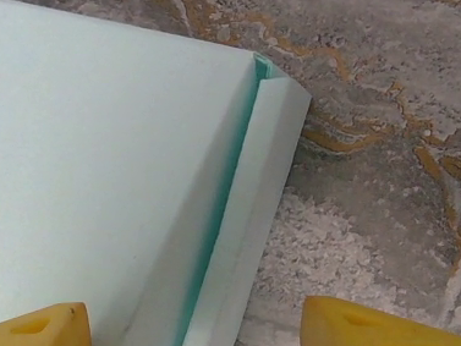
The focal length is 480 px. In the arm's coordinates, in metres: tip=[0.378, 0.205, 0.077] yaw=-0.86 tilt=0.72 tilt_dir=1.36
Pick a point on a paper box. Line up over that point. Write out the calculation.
Paper box: pixel (32, 179)
Going straight down, the gripper lands at: (242, 299)
Gap right in the image ≈ -0.048 m
Gap up in the image ≈ 0.030 m
Image right, in the arm's axes = (cos(yaw), sin(yaw)) = (cos(-0.86), sin(-0.86)) = (0.652, -0.758)
Image up, in the arm's axes = (-sin(yaw), cos(yaw)) = (0.758, 0.652)
Move = gap right × image right + gap up × image up = -0.048 × (0.652, -0.758) + 0.030 × (0.758, 0.652) = (-0.009, 0.056) m
New position = tip + move = (0.378, 0.205) + (-0.009, 0.056) = (0.369, 0.261) m
Length of the move = √((-0.009)² + 0.056²) = 0.057 m
Lined up before the move (within 0.02 m)? 0.057 ≥ 0.02, so no
